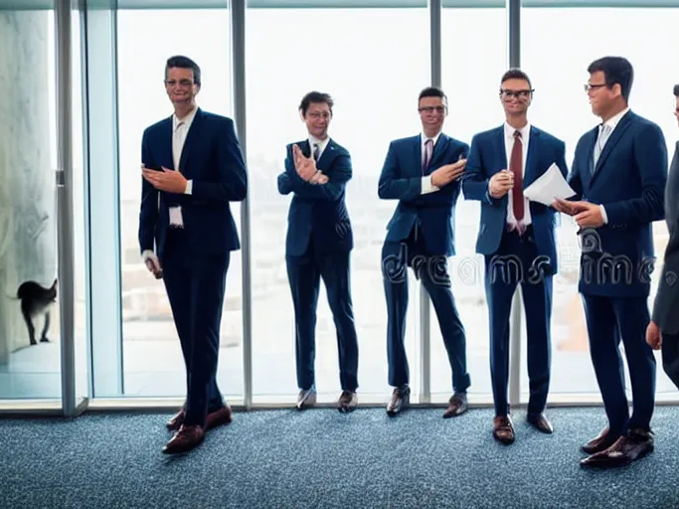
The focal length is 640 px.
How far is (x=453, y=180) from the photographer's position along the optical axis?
3.38m

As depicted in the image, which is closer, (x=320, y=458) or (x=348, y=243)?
(x=320, y=458)

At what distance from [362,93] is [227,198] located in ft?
3.94

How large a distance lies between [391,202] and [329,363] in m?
1.08

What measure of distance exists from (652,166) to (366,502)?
179 centimetres

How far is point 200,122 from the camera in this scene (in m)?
3.15

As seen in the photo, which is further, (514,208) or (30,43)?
(30,43)

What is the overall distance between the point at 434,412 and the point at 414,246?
3.09 ft

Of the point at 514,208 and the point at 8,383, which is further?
the point at 8,383

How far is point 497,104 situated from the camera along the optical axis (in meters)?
3.81

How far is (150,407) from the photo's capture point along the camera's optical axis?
376 centimetres

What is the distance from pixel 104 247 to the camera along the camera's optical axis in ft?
12.9

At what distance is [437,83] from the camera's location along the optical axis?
3761 mm

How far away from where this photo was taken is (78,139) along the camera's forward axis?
12.2 ft

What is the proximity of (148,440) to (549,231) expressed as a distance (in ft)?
7.28

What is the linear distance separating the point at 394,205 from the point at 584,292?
4.56 ft

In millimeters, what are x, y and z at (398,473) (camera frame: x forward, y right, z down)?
(2717, 247, 924)

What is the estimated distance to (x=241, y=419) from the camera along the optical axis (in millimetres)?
3557

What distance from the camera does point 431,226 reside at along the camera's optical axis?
3476mm

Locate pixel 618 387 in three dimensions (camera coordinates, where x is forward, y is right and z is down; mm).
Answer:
(2860, 1241, 589)

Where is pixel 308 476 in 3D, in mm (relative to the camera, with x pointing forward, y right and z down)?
(2695, -129, 929)
